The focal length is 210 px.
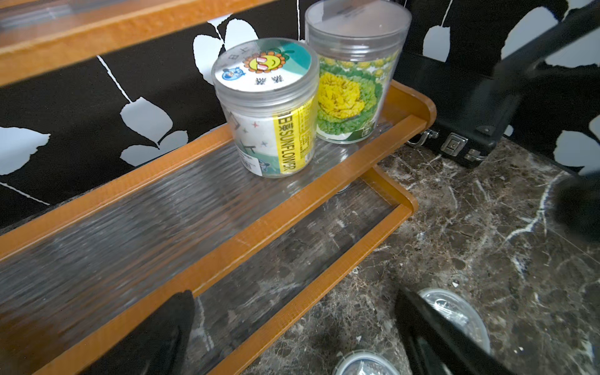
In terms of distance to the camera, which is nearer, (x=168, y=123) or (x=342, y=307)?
(x=342, y=307)

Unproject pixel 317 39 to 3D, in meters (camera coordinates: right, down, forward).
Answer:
(0.018, -0.102, 0.161)

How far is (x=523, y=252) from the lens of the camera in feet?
0.985

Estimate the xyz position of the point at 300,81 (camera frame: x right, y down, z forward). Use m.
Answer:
(0.004, -0.065, 0.146)

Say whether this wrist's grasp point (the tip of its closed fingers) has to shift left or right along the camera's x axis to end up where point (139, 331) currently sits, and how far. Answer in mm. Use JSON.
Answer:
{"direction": "left", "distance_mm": 52}

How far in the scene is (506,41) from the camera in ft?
1.393

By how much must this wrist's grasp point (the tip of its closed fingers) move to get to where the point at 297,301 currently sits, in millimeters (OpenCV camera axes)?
(3, 89, 167)

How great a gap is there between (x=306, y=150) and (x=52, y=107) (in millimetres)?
432

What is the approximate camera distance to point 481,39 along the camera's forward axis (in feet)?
1.494

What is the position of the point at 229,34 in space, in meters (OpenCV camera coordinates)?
(-0.126, -0.268, 0.407)

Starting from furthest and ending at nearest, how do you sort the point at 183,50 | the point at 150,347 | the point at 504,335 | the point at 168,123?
the point at 168,123, the point at 183,50, the point at 504,335, the point at 150,347

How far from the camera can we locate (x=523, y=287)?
10.85 inches

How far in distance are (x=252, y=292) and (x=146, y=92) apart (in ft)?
1.268

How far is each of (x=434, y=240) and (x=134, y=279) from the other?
36.9cm

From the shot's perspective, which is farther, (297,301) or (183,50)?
(183,50)

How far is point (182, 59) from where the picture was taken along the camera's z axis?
1.286 ft

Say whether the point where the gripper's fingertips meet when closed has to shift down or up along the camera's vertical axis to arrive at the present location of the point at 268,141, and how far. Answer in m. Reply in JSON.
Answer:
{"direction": "up", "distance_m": 0.082}

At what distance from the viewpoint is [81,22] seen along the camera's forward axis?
7.4 centimetres

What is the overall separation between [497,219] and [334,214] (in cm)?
25.3

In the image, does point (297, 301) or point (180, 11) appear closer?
point (180, 11)

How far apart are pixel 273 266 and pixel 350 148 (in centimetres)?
19.5

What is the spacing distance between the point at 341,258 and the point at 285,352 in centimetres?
12.6

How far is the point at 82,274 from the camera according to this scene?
164 millimetres

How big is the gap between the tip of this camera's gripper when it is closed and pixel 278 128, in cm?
11.2

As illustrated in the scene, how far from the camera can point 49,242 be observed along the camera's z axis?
0.181 metres

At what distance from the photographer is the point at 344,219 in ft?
1.131

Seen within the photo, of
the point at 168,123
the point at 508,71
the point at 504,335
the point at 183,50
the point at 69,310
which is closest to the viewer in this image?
the point at 508,71
